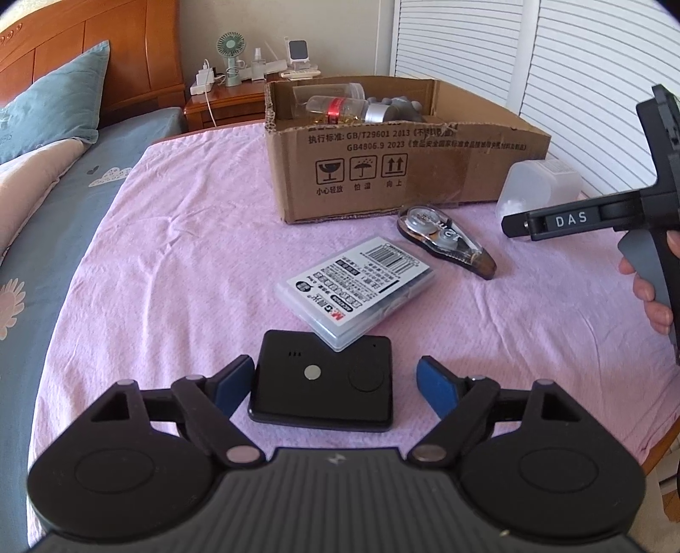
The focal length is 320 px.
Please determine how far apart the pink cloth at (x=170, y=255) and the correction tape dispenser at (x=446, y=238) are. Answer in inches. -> 8 in
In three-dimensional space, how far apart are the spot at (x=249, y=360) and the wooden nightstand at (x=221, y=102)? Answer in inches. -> 35 in
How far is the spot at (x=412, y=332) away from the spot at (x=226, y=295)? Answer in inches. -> 5 in
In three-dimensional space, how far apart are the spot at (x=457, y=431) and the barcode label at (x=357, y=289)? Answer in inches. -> 4 in
